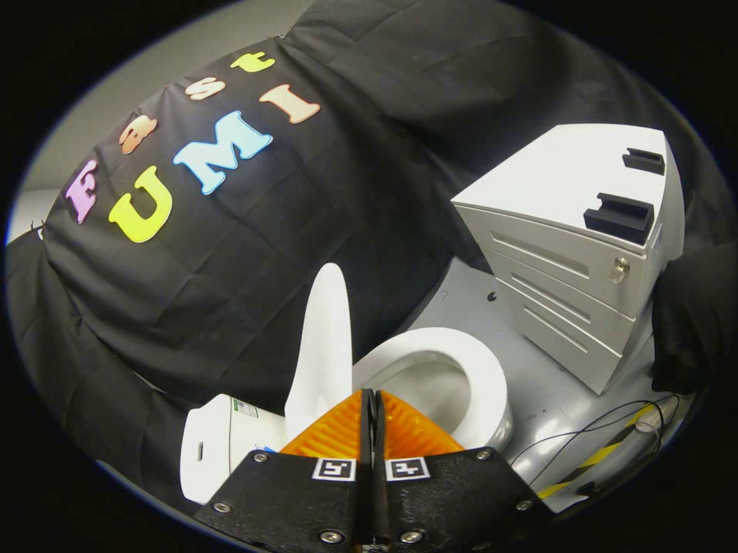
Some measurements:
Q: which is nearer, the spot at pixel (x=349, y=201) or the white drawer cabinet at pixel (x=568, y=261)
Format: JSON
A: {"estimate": "white drawer cabinet at pixel (x=568, y=261)"}
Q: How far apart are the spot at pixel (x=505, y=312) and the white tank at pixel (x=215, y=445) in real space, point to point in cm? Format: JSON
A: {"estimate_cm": 100.3}
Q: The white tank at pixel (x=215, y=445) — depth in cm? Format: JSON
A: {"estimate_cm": 28.8}
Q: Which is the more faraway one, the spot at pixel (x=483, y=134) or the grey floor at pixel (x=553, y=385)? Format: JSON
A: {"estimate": "spot at pixel (x=483, y=134)"}
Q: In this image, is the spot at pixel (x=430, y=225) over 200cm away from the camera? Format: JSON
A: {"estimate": false}
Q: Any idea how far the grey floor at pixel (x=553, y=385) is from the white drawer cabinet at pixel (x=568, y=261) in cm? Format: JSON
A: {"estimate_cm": 54.2}
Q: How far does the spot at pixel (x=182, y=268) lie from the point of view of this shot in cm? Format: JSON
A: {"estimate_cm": 81.5}
